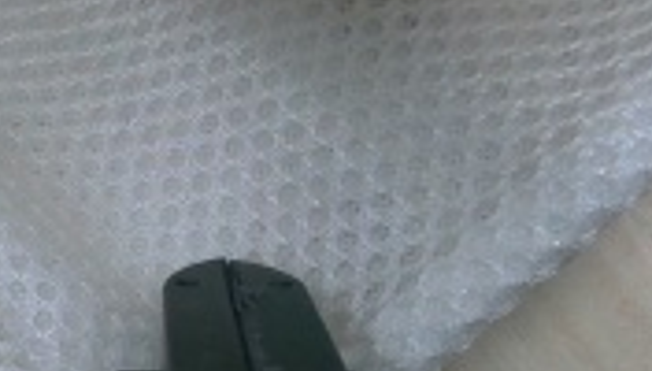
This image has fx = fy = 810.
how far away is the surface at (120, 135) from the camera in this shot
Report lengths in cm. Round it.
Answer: 12 cm
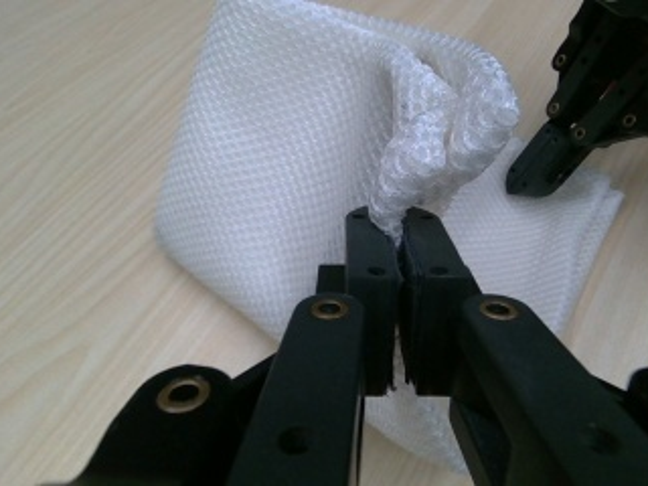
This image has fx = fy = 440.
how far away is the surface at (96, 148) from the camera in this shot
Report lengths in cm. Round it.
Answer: 30 cm
